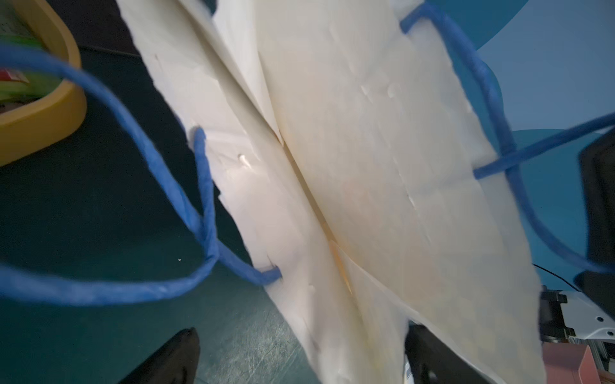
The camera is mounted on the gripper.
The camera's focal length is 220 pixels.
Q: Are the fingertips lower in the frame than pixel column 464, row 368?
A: no
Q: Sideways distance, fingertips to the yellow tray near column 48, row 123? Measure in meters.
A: left by 0.180
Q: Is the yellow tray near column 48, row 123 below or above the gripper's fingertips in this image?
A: above
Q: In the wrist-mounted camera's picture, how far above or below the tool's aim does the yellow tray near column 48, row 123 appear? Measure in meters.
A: up by 0.068
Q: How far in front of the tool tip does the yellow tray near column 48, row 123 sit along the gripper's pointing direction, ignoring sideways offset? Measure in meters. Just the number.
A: 0.097
